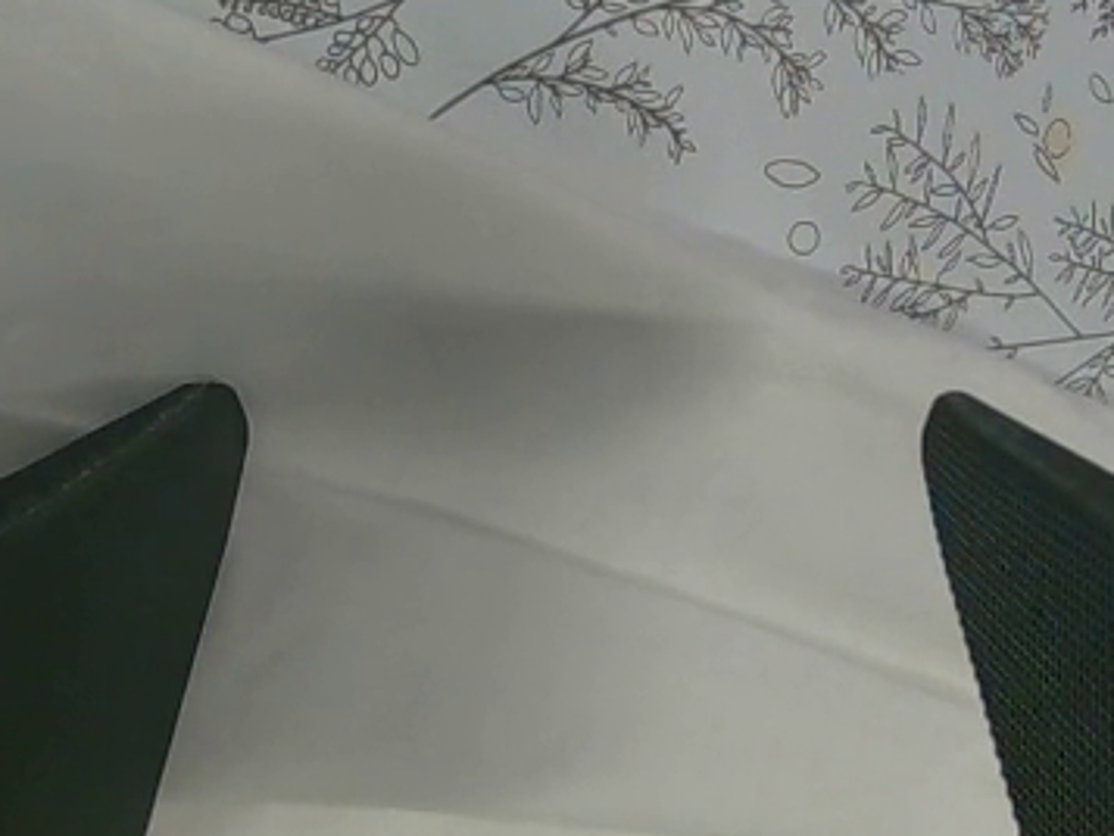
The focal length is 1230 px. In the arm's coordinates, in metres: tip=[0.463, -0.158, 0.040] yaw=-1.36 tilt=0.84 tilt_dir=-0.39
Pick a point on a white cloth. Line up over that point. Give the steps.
White cloth: at (581, 709)
Going straight down, the gripper lands at: (479, 369)
Offset right in the picture ≈ 0.016 m
Offset up in the picture ≈ -0.057 m
Picture right, in the arm's axes = (cos(yaw), sin(yaw)) = (cos(-1.36), sin(-1.36)) = (0.209, -0.978)
Picture up, in the arm's axes = (-sin(yaw), cos(yaw)) = (0.978, 0.209)
Move = offset right * picture right + offset up * picture up = 0.016 * (0.209, -0.978) + (-0.057) * (0.978, 0.209) = (-0.052, -0.028) m
Target = tip + move = (0.463, -0.158) + (-0.052, -0.028) = (0.411, -0.186) m
Length of the move = sqrt((-0.052)^2 + (-0.028)^2) = 0.059 m
Lined up before the move (within 0.02 m)? 0.059 >= 0.02, so no
